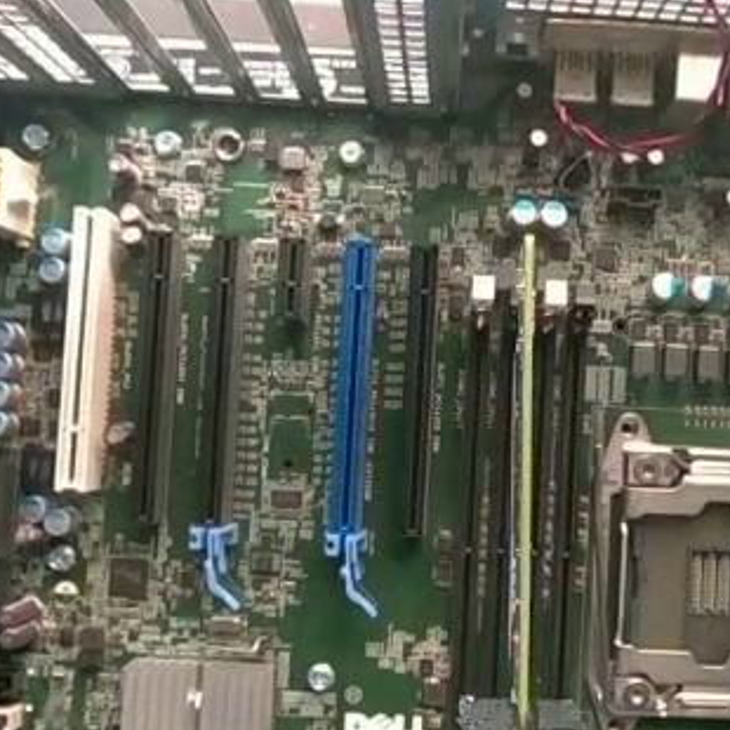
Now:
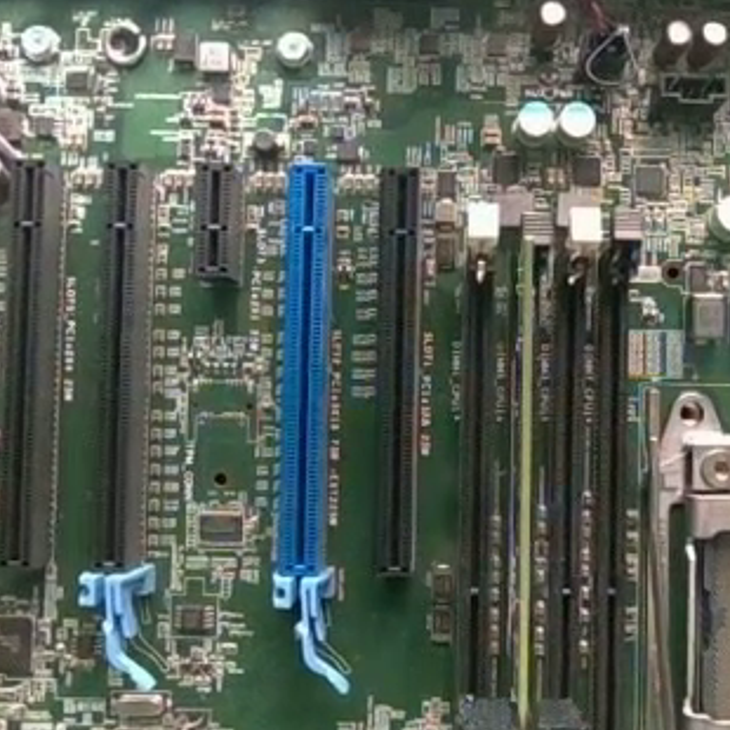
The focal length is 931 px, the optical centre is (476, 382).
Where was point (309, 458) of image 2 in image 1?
[353, 450]
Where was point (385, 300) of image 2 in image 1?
[411, 339]
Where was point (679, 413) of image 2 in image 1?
[620, 428]
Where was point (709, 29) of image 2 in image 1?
[651, 154]
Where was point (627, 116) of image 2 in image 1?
[592, 210]
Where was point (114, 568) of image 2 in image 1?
[212, 524]
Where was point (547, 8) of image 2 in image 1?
[535, 134]
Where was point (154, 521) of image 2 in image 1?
[238, 492]
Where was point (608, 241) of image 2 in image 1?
[572, 304]
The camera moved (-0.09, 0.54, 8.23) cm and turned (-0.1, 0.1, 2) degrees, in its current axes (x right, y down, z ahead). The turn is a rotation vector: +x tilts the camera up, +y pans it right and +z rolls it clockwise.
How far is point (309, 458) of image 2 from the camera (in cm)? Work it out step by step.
In image 1: (353, 450)
Lens distortion: small
Corrected for the turn = (353, 450) rotated by (0.1, -0.1, -2) degrees = (354, 453)
Shift in x = 354 − 309 = 45 px
Pixels from centre = 354 − 476 = -122 px
Depth = (focal length × move right − pixels from centre × move ahead) ÷ shift = (931 × (-0.09) − (-122) × 8.23) ÷ 45 = (-83.79 − (-1004.06)) ÷ 45 = 920.27 ÷ 45 = 20.5 cm
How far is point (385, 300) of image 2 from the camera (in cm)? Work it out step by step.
In image 1: (411, 339)
Lens distortion: small
Corrected for the turn = (411, 339) rotated by (0.1, -0.1, -2) degrees = (408, 340)
Shift in y = 340 − 300 = 40 px
Pixels from centre = 340 − 382 = -42 px
Depth = (focal length × move down − pixels from centre × move ahead) ÷ shift = (931 × 0.54 − (-42) × 8.23) ÷ 40 = (502.74 − (-345.66)) ÷ 40 = 848.4 ÷ 40 = 21.2 cm
